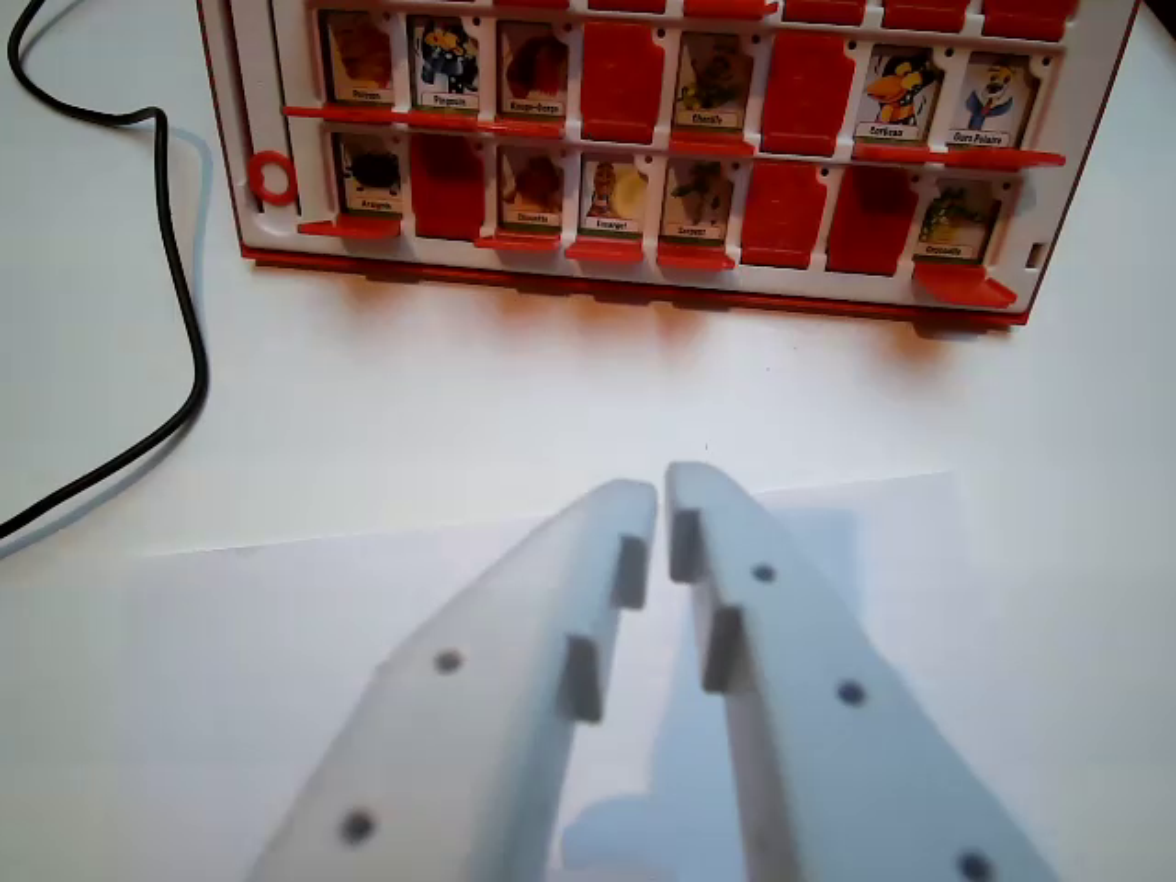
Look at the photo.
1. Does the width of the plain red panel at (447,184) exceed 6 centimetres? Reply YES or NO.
NO.
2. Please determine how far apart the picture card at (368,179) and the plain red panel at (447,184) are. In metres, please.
Around 0.030 metres.
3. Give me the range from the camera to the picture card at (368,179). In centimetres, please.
Around 24.0 centimetres.
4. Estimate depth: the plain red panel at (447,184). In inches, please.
Around 9.4 inches.
